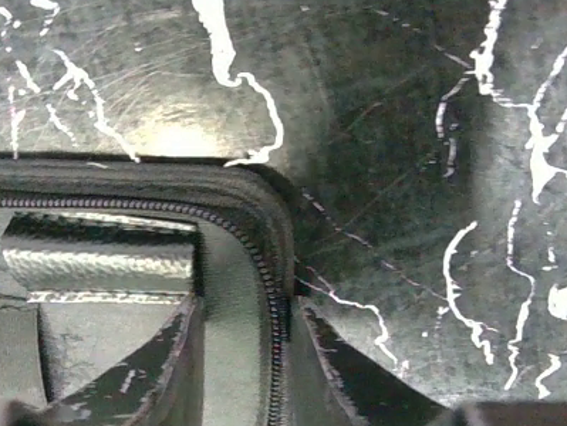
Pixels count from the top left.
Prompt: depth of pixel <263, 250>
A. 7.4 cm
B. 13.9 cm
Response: B

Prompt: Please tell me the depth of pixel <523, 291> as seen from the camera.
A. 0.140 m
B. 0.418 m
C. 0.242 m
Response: A

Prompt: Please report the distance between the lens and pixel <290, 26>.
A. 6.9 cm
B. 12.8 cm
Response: B

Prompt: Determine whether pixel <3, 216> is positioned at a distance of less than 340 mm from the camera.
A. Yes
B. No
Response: A

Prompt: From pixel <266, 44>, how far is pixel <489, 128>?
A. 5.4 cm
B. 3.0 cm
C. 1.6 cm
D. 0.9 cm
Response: A

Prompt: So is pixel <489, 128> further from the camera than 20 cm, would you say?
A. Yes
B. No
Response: B

